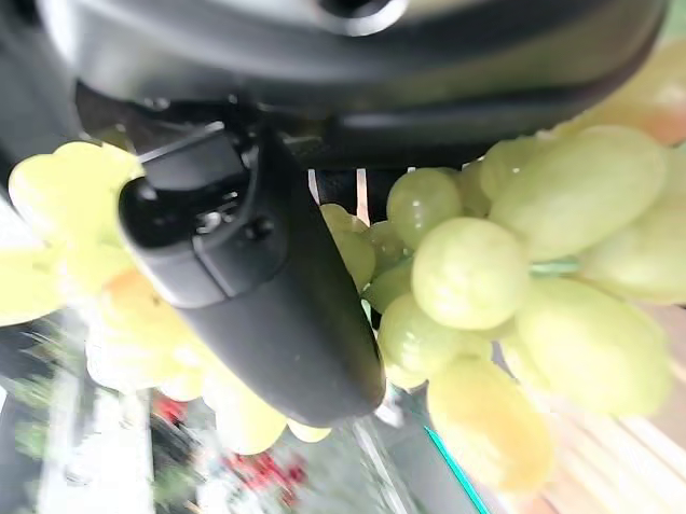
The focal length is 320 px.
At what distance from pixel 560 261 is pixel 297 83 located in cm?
7.4

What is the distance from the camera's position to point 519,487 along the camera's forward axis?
7.6 centimetres

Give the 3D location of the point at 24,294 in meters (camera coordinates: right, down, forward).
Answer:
(-0.088, 0.011, 0.090)

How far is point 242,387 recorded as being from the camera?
8.6cm

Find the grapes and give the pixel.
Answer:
(516, 279)

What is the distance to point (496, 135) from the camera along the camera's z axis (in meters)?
0.07

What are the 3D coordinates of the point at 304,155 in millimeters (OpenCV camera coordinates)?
(-9, -23, 74)

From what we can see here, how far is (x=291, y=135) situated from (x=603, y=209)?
6.5 cm

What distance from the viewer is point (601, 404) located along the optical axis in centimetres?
6.8

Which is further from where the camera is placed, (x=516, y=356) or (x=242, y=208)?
(x=516, y=356)

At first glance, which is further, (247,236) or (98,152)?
(98,152)

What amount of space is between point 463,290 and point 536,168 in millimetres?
32

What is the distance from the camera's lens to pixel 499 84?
2.10 inches

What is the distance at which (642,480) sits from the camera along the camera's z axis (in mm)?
410

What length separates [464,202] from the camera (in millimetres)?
90

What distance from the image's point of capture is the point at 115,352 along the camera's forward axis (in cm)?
8.5

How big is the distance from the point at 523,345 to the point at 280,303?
0.07m

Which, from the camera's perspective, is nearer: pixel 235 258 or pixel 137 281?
pixel 235 258
